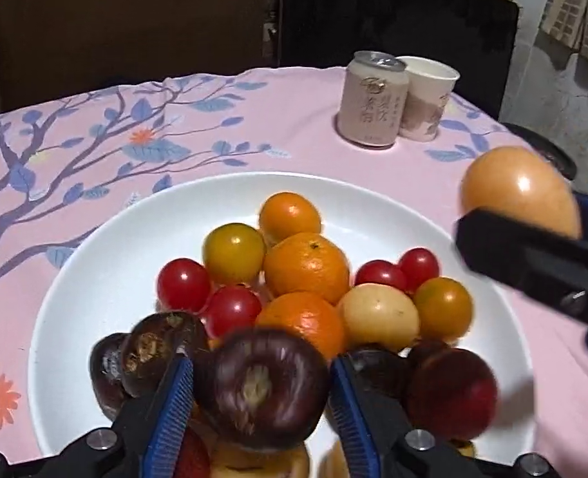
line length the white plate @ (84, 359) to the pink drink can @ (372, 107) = 32.9 cm
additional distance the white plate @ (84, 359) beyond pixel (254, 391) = 6.2 cm
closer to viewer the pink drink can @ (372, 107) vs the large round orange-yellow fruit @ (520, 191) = the large round orange-yellow fruit
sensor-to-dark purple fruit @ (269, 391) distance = 10.6 cm
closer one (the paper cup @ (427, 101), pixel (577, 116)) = the paper cup @ (427, 101)
